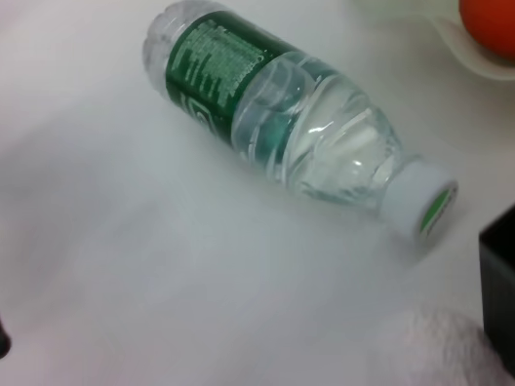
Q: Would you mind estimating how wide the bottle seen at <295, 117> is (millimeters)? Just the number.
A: 55
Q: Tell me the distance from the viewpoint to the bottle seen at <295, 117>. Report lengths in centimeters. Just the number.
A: 25.6
